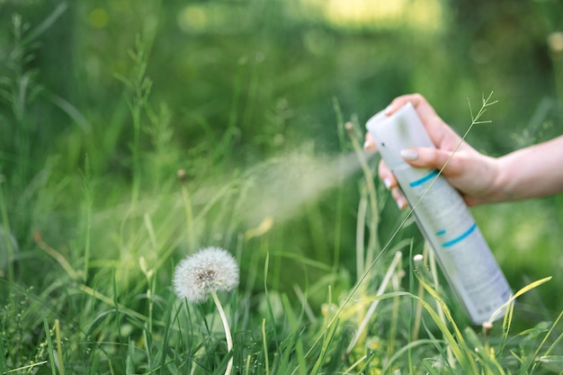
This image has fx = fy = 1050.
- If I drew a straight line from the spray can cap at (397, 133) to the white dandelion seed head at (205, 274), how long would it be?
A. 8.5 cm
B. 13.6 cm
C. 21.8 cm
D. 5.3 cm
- C
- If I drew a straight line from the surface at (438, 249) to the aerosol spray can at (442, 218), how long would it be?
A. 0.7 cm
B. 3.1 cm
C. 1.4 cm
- B
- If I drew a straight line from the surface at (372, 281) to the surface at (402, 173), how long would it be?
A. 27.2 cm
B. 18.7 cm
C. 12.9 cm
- C
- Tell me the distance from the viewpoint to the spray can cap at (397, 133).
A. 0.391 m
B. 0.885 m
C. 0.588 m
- B
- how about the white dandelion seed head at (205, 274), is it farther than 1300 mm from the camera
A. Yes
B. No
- B
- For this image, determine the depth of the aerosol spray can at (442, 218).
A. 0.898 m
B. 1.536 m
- A
